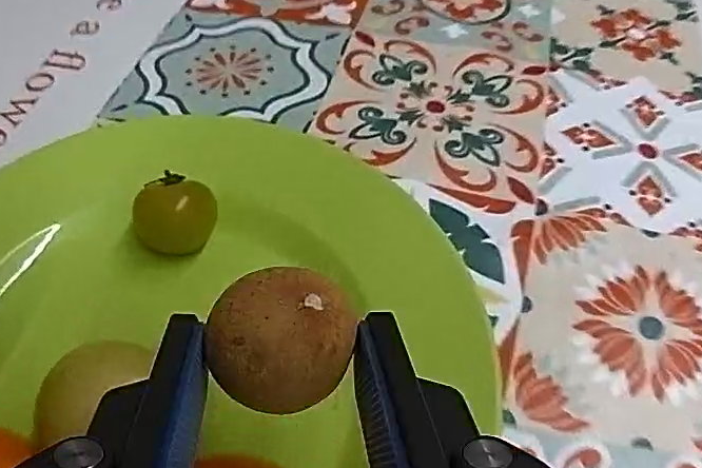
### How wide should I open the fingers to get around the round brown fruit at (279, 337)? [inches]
~1.0 inches

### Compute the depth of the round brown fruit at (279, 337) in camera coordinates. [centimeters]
~10.3 centimeters

